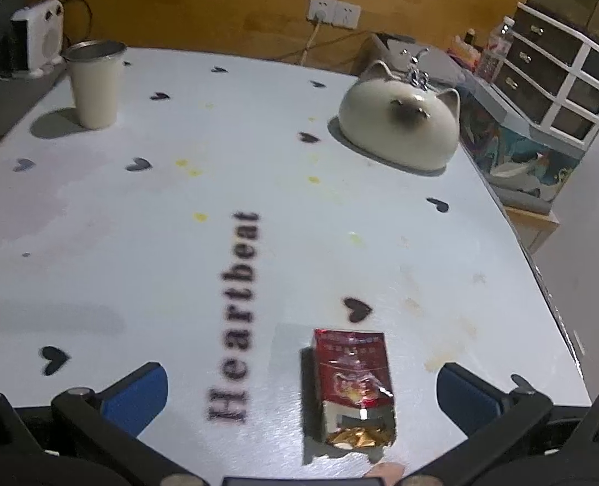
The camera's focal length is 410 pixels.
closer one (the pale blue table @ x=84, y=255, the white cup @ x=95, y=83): pale blue table
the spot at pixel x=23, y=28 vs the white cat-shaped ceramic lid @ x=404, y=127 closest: white cat-shaped ceramic lid @ x=404, y=127
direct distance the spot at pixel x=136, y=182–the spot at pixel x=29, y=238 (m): 0.133
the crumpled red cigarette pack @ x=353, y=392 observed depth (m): 0.261
